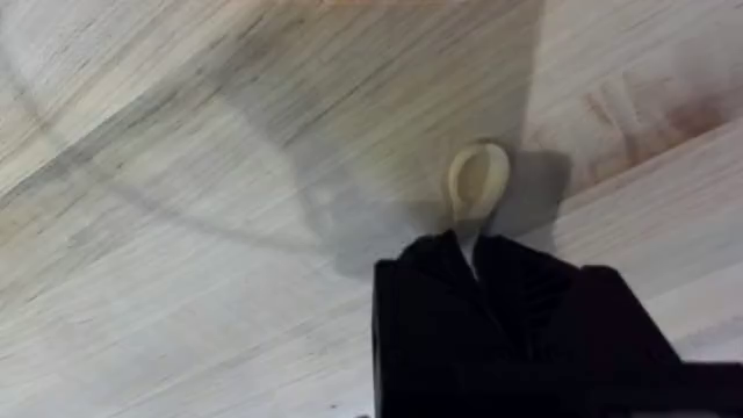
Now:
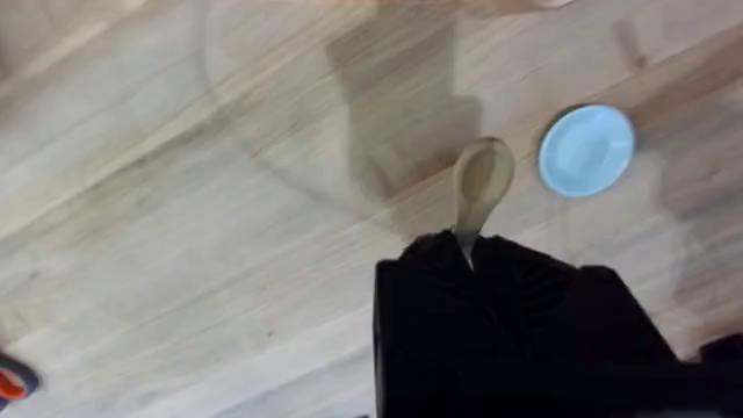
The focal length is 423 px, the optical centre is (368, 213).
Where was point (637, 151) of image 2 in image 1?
out of view
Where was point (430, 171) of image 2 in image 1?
[653, 147]
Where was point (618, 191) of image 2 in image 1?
out of view
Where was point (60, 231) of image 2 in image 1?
out of view
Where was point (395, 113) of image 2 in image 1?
[610, 26]
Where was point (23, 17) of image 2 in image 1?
out of view
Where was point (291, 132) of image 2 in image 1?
[373, 86]
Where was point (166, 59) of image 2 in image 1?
out of view
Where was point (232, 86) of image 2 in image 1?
out of view
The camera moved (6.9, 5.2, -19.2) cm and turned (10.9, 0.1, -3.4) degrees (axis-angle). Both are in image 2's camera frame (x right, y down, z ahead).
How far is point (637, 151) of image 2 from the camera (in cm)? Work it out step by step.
Same point in image 1: out of view, so can't triangulate
Depth by eye ≈ 37.5 cm
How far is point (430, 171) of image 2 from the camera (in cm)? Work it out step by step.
Same point in image 1: (653, 147)
Lens distortion: small
Corrected for the turn = (653, 147) rotated by (-10.9, -0.1, 3.4) degrees = (651, 245)
Parallax in x = 651 - 430 = 221 px
Pixels from centre = 651 - 368 = 283 px
Depth = (focal length * move right - pixels from centre * move ahead) / parallax = (423 * 6.9 - 283 * (-19.2)) / 221 = (2918.7 - (-5433.6)) / 221 = 8352.3 / 221 = 37.8 cm
